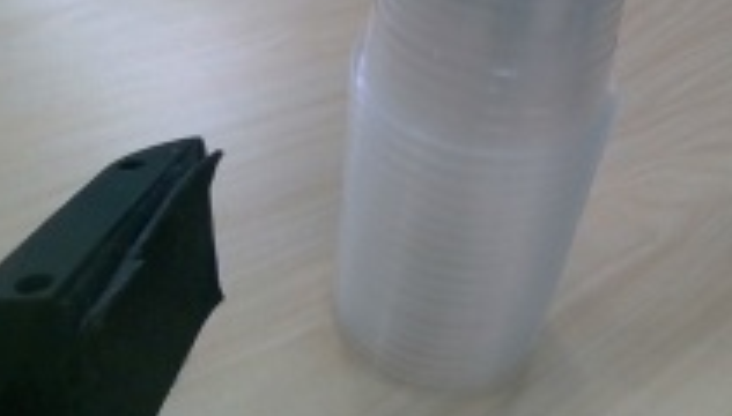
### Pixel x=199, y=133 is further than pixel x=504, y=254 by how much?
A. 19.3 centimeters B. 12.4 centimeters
B.

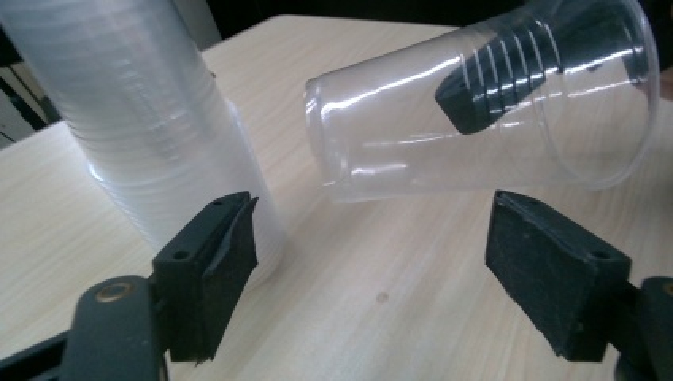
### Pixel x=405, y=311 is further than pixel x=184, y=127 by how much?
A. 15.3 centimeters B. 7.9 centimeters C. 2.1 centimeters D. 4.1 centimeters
D.

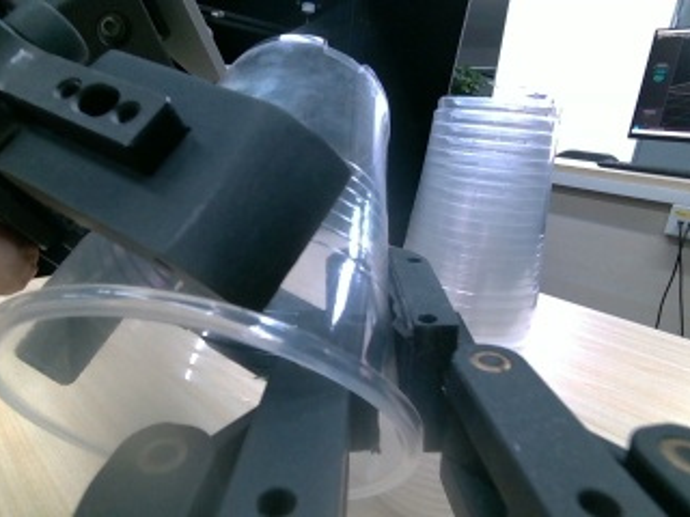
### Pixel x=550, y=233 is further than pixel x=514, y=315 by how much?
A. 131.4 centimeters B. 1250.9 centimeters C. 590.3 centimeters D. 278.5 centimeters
A.

